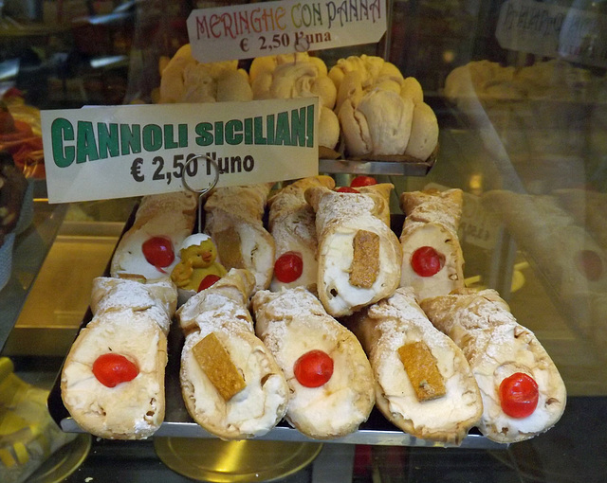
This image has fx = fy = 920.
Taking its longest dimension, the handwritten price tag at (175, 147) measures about 141 mm.
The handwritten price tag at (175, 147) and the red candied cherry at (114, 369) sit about 128 mm from each other.
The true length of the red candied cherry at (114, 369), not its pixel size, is 20 mm.
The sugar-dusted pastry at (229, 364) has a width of 42 mm.
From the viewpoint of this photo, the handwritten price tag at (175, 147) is 475 mm away.
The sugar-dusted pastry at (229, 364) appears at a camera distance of 408 mm.
